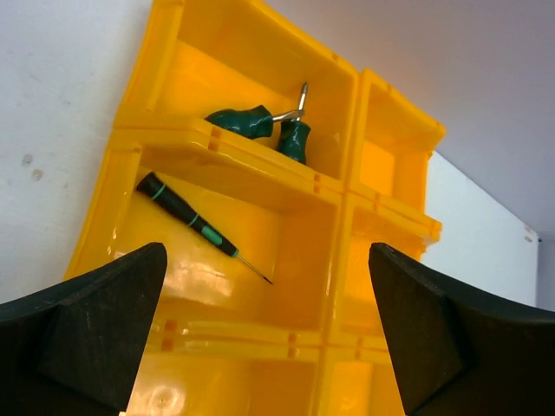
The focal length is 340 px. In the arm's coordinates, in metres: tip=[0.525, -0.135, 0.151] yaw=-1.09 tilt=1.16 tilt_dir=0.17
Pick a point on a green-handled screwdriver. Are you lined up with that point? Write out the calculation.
Green-handled screwdriver: at (151, 185)
Going straight down, the gripper lands at: (171, 260)
Error right in the picture ≈ -0.023 m
Error up in the picture ≈ 0.054 m
Picture right, in the arm's axes = (cos(yaw), sin(yaw)) = (cos(-1.09), sin(-1.09)) = (0.462, -0.887)
Picture up, in the arm's axes = (-sin(yaw), cos(yaw)) = (0.887, 0.462)
Move = error right * picture right + error up * picture up = -0.023 * (0.462, -0.887) + 0.054 * (0.887, 0.462) = (0.037, 0.045) m
Goal = tip + move = (0.525, -0.135) + (0.037, 0.045) = (0.562, -0.090) m
Distance to move = sqrt(0.037^2 + 0.045^2) = 0.058 m
Lined up (within 0.02 m)? 0.058 >= 0.02, so no
